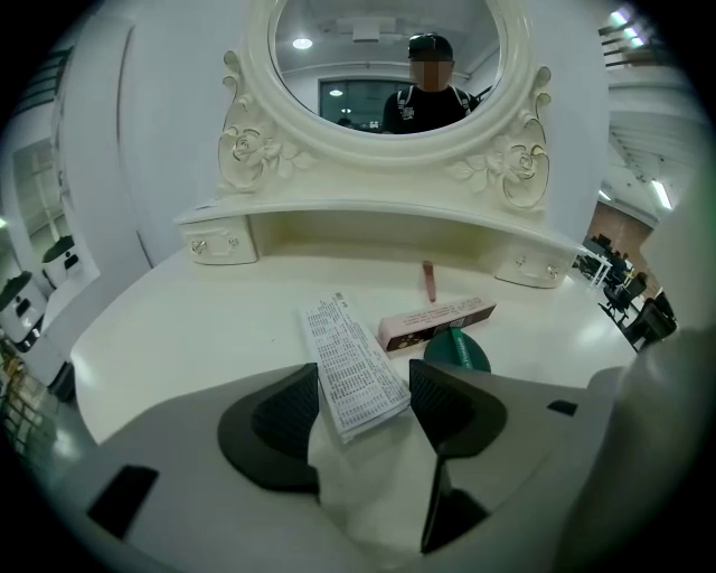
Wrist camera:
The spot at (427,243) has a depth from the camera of 31.2 cm.
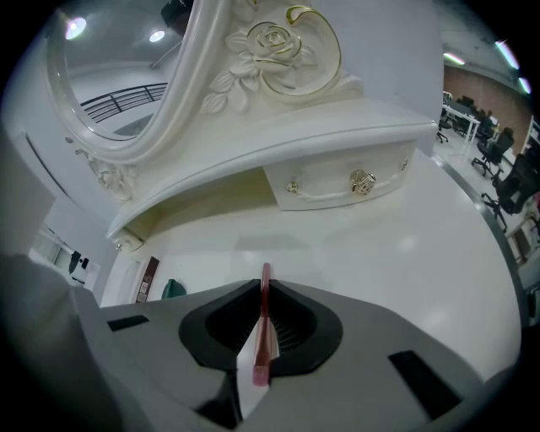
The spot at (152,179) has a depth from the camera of 24.6 cm.
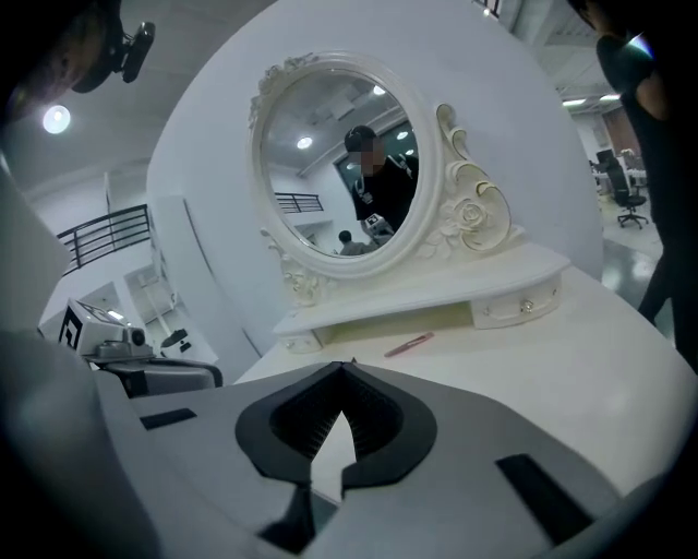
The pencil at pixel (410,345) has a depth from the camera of 31.3 cm.
